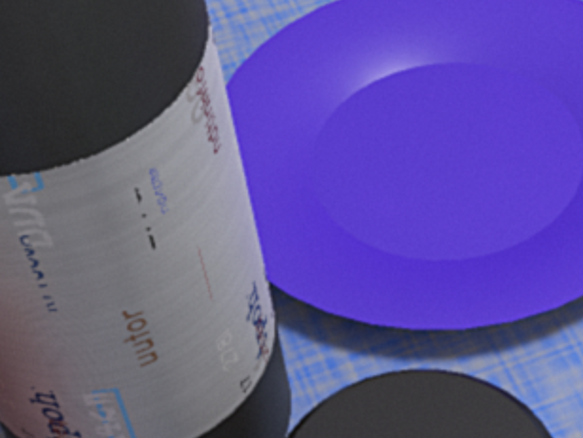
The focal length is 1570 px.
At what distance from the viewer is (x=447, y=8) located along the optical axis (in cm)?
59.9

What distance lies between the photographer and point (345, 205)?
1.797 ft

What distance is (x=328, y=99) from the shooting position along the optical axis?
58.2cm

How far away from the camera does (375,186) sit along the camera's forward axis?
552 mm

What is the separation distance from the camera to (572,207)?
1.746ft
